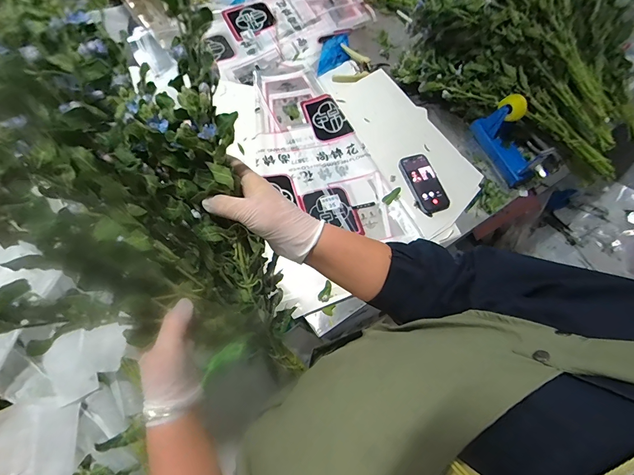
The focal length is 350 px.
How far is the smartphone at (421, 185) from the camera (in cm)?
80.8
